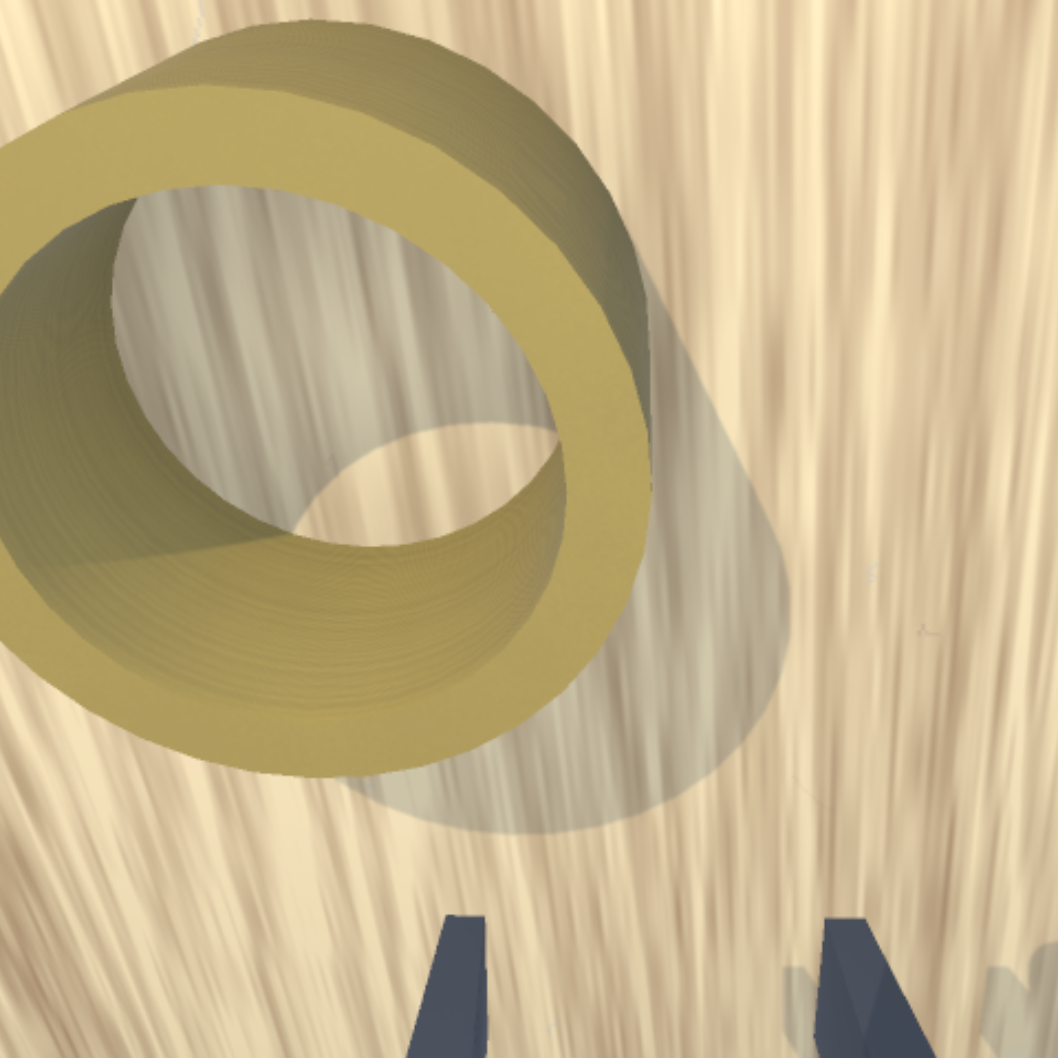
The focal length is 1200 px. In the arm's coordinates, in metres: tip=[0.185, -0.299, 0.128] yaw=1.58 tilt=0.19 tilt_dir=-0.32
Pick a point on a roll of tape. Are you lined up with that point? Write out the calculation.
Roll of tape: at (190, 567)
Spot straight below the gripper: (647, 519)
Gap right in the image ≈ -0.072 m
Gap up in the image ≈ 0.002 m
Image right, in the arm's axes = (cos(yaw), sin(yaw)) = (cos(1.58), sin(1.58)) = (-0.009, 1.000)
Image up, in the arm's axes = (-sin(yaw), cos(yaw)) = (-1.000, -0.009)
Move = gap right × image right + gap up × image up = -0.072 × (-0.009, 1.000) + 0.002 × (-1.000, -0.009) = (-0.001, -0.072) m
Goal = tip + move = (0.185, -0.299) + (-0.001, -0.072) = (0.184, -0.371) m
Distance to move = √((-0.001)² + (-0.072)²) = 0.072 m
Lined up (within 0.02 m)? 0.072 ≥ 0.02, so no
